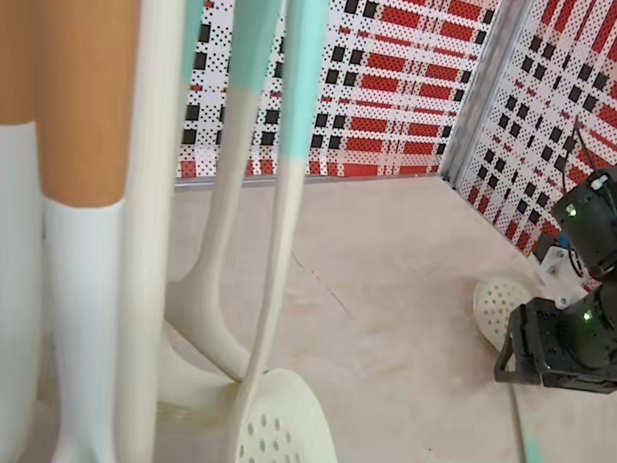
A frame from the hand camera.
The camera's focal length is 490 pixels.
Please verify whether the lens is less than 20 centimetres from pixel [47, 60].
yes

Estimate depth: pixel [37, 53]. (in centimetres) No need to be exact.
12 centimetres

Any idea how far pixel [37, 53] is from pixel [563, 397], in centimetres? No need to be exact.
56 centimetres

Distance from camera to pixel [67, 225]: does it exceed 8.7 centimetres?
yes

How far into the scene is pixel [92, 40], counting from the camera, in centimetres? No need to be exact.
11 centimetres

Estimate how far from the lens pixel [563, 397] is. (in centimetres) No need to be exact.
51 centimetres

